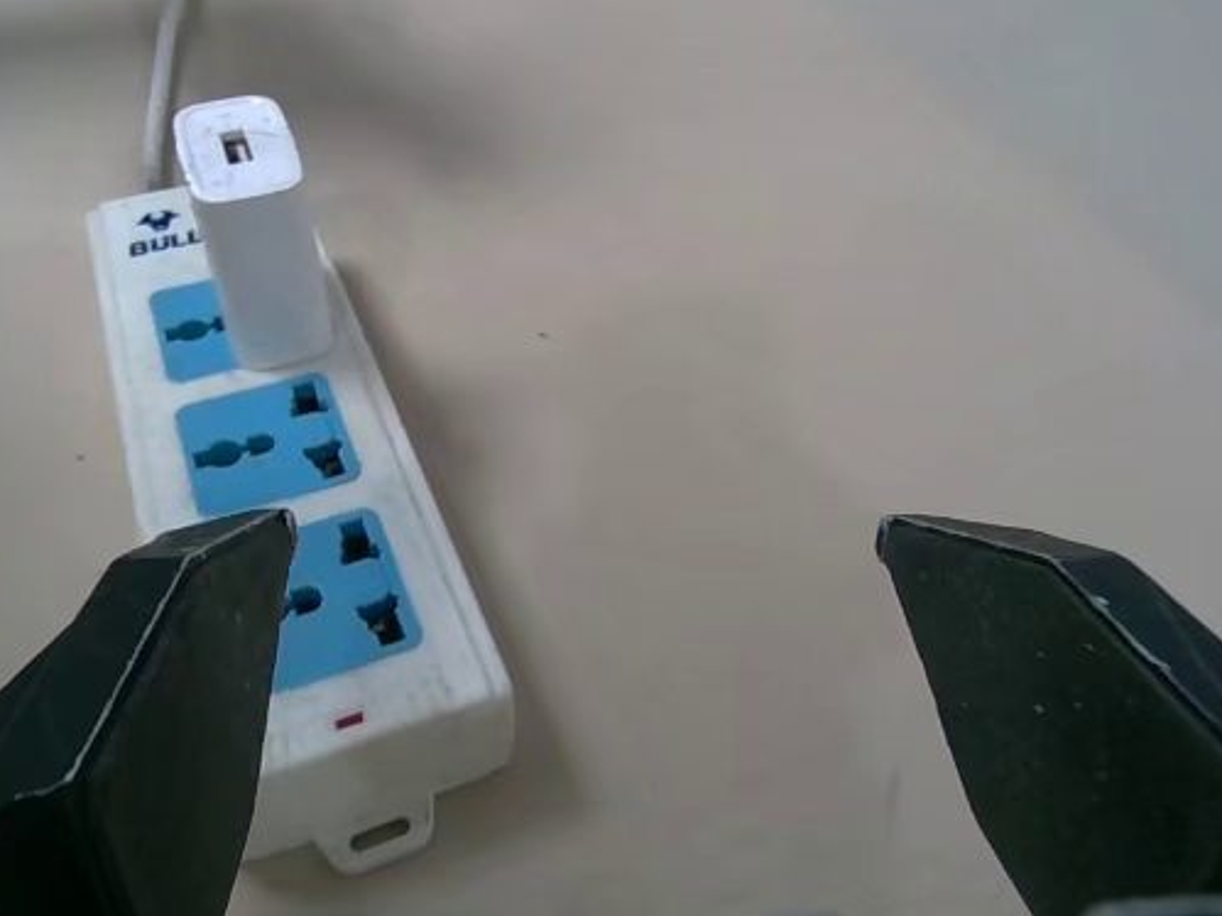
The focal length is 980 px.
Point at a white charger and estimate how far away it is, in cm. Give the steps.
Location: (238, 153)
Edges: (223, 101), (295, 361)
Apparent span = sqrt((295 - 223)**2 + (361 - 101)**2) = 270 px
True span ~ 5.6 cm
Depth = focal length * true span / apparent span = 980 * 5.6 / 270 = 20.3 cm
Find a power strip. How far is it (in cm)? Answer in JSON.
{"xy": [390, 711], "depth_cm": 16.2}
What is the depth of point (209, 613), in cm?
7.7
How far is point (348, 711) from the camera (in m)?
0.16
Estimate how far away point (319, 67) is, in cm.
36.5
